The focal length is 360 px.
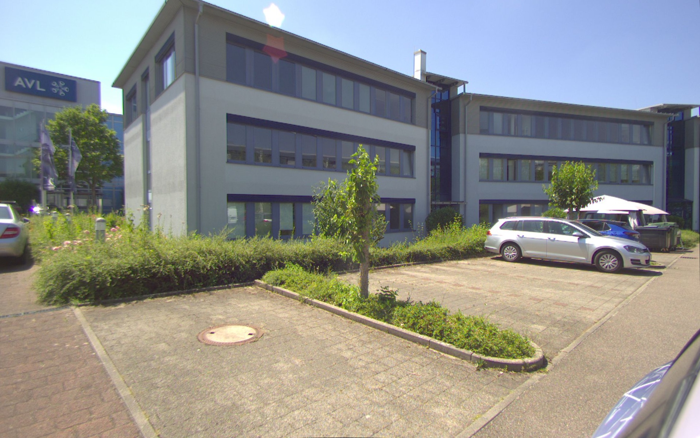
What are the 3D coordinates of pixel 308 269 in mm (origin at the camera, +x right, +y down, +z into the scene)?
(-810, 1159, 8054)

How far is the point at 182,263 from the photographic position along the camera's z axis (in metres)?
6.35

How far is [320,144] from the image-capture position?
59.5ft

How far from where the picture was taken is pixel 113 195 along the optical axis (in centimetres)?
4201

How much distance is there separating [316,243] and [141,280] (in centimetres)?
357

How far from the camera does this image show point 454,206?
2173cm

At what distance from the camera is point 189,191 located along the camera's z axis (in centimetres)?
1392

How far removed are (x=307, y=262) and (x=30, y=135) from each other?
1717 inches

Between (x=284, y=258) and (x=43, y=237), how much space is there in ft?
24.1

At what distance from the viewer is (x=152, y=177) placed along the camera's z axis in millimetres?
17919

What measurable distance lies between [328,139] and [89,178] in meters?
28.1

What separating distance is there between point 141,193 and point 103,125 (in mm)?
20208

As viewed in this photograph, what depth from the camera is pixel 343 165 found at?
1943cm

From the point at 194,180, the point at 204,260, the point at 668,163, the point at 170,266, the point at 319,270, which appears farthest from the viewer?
the point at 668,163

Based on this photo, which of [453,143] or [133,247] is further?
[453,143]

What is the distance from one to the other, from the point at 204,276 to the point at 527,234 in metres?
9.74

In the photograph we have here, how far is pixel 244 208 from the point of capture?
1565 cm

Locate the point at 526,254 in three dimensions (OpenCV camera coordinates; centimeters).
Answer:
(582, 122, 1161)

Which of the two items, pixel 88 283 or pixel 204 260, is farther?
pixel 204 260

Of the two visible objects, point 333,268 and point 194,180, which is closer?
point 333,268

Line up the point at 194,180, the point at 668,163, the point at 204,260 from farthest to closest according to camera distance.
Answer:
1. the point at 668,163
2. the point at 194,180
3. the point at 204,260

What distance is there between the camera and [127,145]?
74.9 ft

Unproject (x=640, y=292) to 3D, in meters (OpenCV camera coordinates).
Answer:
(5.88, 1.49, 7.20)
